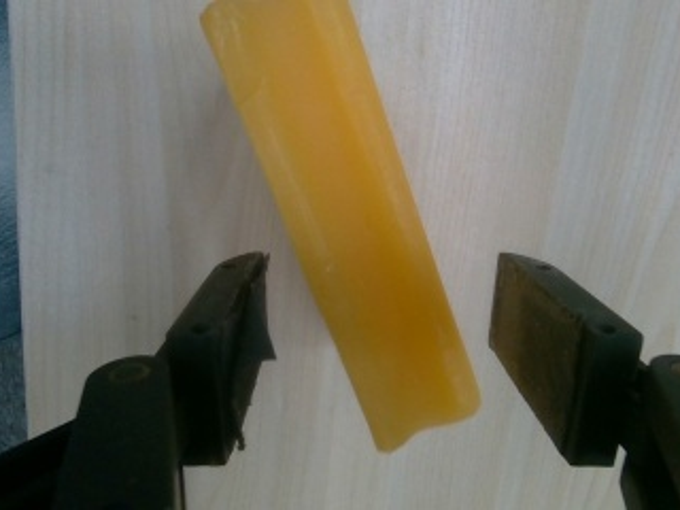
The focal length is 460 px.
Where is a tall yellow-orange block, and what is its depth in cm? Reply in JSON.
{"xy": [285, 45], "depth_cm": 9.8}
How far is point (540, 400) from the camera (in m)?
0.085
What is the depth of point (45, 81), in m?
0.146
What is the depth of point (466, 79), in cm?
16.2
